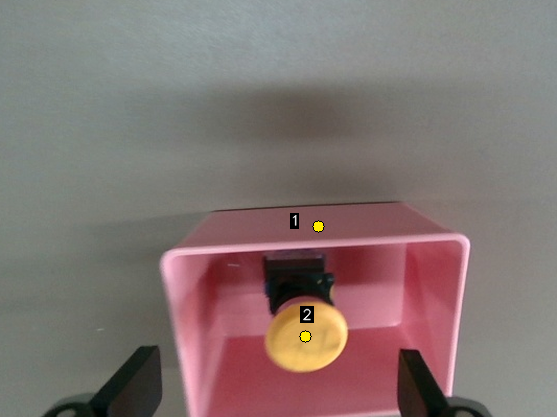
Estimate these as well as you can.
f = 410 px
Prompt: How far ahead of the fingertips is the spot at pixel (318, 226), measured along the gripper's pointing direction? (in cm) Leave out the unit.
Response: 5.7

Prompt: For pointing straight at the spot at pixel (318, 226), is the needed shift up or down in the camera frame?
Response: up

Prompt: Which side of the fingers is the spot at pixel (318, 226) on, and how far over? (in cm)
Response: right by 1.6

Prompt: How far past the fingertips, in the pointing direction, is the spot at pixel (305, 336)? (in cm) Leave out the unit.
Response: 2.5

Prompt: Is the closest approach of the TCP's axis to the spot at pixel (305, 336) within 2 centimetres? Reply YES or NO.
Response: YES

